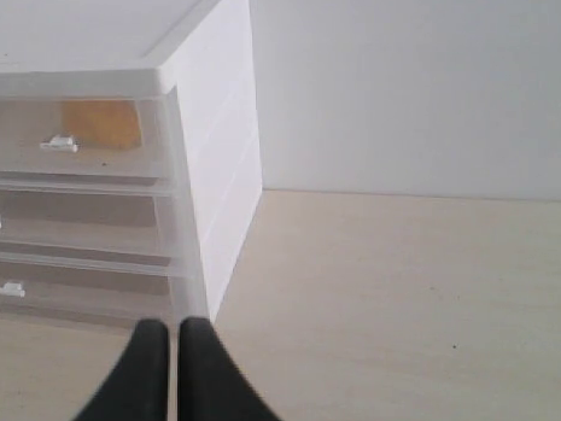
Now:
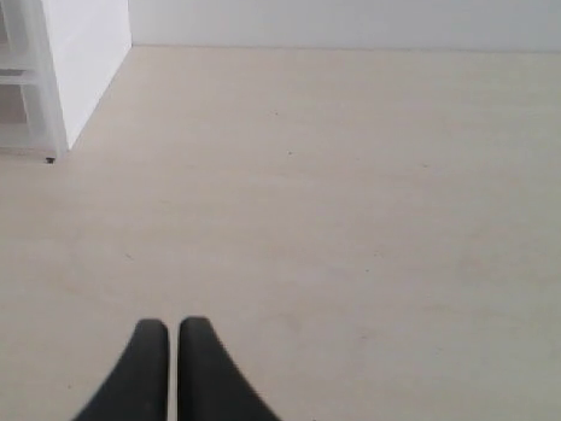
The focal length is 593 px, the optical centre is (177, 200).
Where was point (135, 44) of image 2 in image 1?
[267, 188]
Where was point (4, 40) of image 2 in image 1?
[154, 235]
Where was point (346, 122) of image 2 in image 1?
[514, 302]
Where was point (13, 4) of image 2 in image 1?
[166, 207]
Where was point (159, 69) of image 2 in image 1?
[294, 221]
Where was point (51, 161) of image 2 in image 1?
hidden
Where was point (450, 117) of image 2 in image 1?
out of view
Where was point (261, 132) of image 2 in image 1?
[415, 312]
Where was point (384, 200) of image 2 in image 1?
out of view
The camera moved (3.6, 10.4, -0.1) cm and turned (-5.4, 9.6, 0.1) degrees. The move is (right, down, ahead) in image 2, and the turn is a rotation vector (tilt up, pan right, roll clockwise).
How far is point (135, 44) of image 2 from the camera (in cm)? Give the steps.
In image 1: (267, 188)
Lens distortion: small
Without the rotation = (267, 188) rotated by (5.4, -9.6, -0.1) degrees = (167, 132)
Parallax in y = 132 - 44 = 88 px
Pixels from centre = 132 - 200 = -68 px
Depth = (focal length * move down - pixels from centre * move ahead) / parallax = (593 * 10.4 - (-68) * (-0.1)) / 88 = (6167.2 - 6.8) / 88 = 6160.4 / 88 = 70.0 cm
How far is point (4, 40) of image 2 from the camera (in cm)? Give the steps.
In image 1: (154, 235)
Lens distortion: small
Without the rotation = (154, 235) rotated by (5.4, -9.6, -0.1) degrees = (53, 179)
Parallax in y = 179 - 40 = 139 px
Pixels from centre = 179 - 200 = -21 px
Depth = (focal length * move down - pixels from centre * move ahead) / parallax = (593 * 10.4 - (-21) * (-0.1)) / 139 = (6167.2 - 2.1) / 139 = 6165.1 / 139 = 44.4 cm
